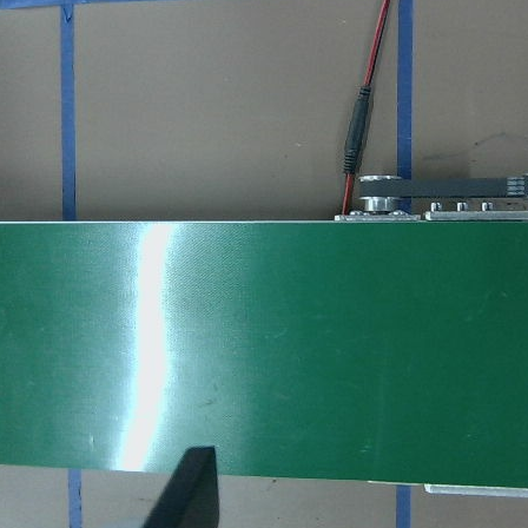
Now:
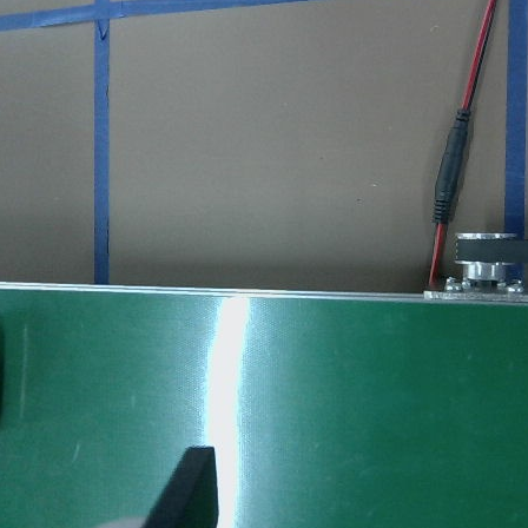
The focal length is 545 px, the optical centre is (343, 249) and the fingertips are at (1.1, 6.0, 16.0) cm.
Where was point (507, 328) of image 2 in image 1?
[392, 239]
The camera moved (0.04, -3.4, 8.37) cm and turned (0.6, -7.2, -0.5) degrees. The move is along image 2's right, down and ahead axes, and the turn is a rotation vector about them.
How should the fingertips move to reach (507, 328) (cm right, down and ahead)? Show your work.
Match in image 1: (392, 239)
Lens distortion: small
With the camera's turn undone = (392, 239) rotated by (-0.6, 7.2, 0.5) degrees = (462, 245)
Disparity in y = 245 - 328 = -83 px
Pixels from centre = 245 - 249 = -4 px
Depth = (focal length * move down - pixels from centre * move ahead) / disparity = (545 * (-3.4) - (-4) * 8.37) / (-83) = (-1853 - (-33.48)) / (-83) = -1819.52 / (-83) = 21.9 cm
Right of the camera = (x - centre x) * depth / focal length = (507 - 343) * 21.9 / 545 = 6.6 cm
Down from the camera = (y - centre y) * depth / focal length = (328 - 249) * 21.9 / 545 = 3.2 cm
From the fingertips = (right, down, depth) - fingertips = (6.6, 3.2, 21.9) - (1.1, 6.0, 16.0) = (5.5, -2.8, 5.9) cm
Would the fingertips close on that exact spot? no
